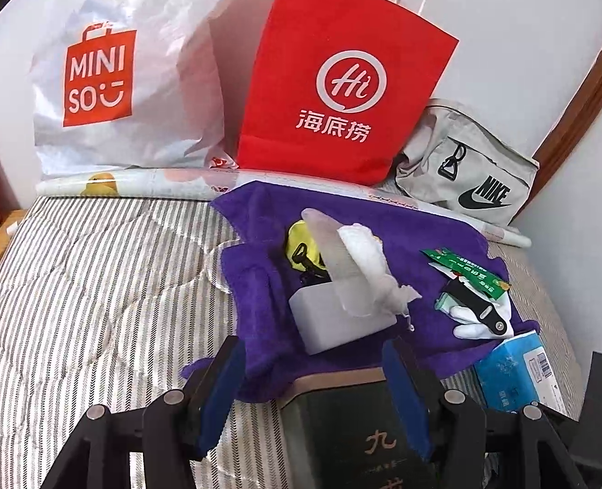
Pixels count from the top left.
the dark box at column 355, row 447 distance from viewpoint	12.3 centimetres.
the green wrapper at column 465, row 272 distance from viewpoint	30.8 centimetres.
depth reading for the purple towel at column 410, row 235	36.5 centimetres.
the red bag at column 341, row 79 distance from lens	29.3 centimetres.
the spot at pixel column 298, row 72 ↔ the gauze pouch at column 373, row 263 distance	23.1 centimetres.
